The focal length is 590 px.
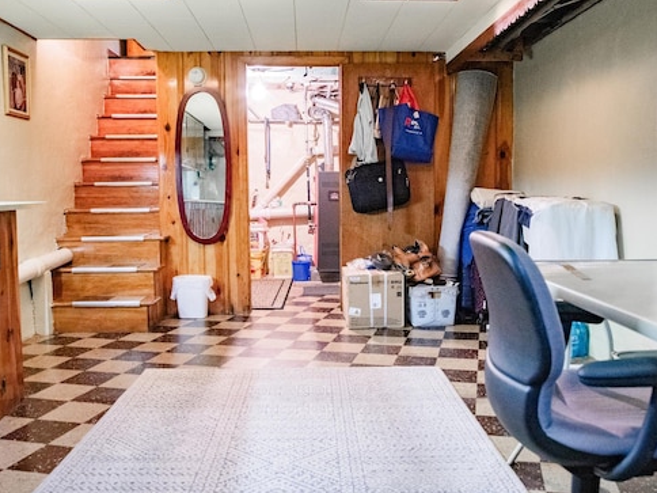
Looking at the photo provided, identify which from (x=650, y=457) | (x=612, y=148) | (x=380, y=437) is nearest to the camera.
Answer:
(x=650, y=457)

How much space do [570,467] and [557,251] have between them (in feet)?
7.35

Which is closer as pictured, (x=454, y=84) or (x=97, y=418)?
(x=97, y=418)

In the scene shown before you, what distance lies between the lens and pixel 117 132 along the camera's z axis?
595 centimetres

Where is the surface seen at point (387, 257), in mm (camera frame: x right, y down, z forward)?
(484, 89, 4843)

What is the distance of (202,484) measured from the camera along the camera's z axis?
211 cm

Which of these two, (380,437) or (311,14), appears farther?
(311,14)

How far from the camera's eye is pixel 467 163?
4868 mm

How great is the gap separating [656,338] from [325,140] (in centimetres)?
707

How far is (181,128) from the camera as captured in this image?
16.7ft

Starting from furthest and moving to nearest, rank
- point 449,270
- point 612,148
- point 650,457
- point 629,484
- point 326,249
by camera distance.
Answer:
point 326,249 > point 449,270 > point 612,148 > point 629,484 > point 650,457

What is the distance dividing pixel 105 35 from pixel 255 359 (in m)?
2.74

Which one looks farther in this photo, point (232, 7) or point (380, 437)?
point (232, 7)

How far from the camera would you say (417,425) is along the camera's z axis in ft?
8.58

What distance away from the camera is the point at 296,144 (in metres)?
8.60

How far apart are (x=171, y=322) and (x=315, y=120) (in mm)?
4334

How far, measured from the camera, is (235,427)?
104 inches

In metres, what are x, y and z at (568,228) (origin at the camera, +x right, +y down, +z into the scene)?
(1.39, -0.10, 3.42)

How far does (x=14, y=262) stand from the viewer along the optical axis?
9.60 ft

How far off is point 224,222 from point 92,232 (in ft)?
3.64

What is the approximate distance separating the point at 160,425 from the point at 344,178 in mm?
2959

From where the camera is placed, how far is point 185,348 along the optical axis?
4.04 m

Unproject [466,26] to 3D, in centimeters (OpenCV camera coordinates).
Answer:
(100, -160, 429)
